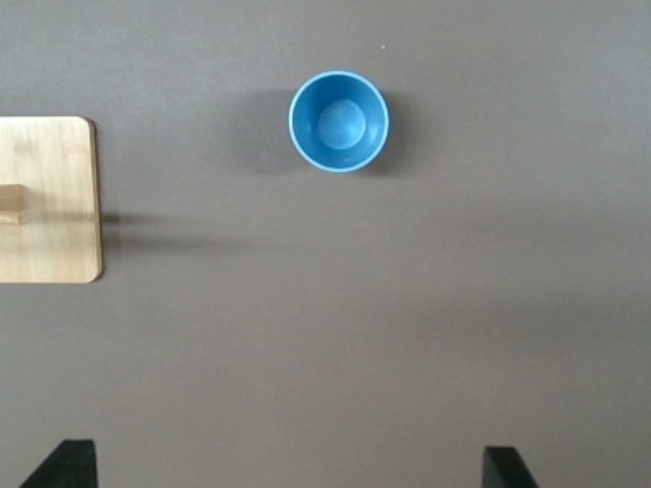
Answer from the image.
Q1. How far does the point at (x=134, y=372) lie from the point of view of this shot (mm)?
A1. Seen from the camera, the point at (x=134, y=372) lies at a depth of 663 mm.

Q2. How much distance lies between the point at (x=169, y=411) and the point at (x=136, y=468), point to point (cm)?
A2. The point at (x=169, y=411) and the point at (x=136, y=468) sit about 7.4 cm from each other.

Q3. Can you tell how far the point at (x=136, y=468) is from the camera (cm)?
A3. The z-distance from the camera to the point at (x=136, y=468) is 68.0 cm.

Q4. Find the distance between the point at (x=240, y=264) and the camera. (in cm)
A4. The range from the camera to the point at (x=240, y=264) is 64.2 cm.

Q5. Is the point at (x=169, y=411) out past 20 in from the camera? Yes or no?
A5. yes

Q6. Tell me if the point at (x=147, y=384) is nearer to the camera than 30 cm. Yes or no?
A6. no

